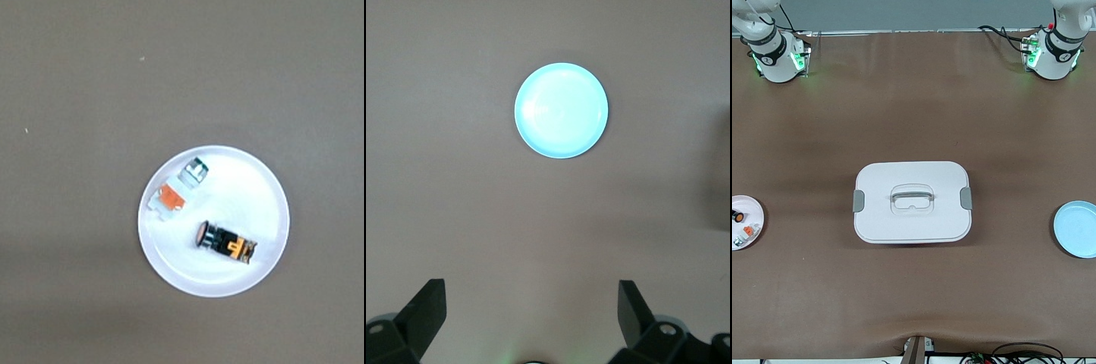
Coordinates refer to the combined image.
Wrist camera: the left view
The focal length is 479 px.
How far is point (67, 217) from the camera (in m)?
0.603
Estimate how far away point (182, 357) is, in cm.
62.1
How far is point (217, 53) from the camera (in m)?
0.577
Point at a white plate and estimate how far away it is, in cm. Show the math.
Pixel: (215, 203)
Edges: (137, 222), (290, 222)
Apparent span = 290 - 137 = 153 px
Real span: about 18.9 cm
Distance = focal length * real span / apparent span = 479 * 18.9 / 153 = 59.2 cm
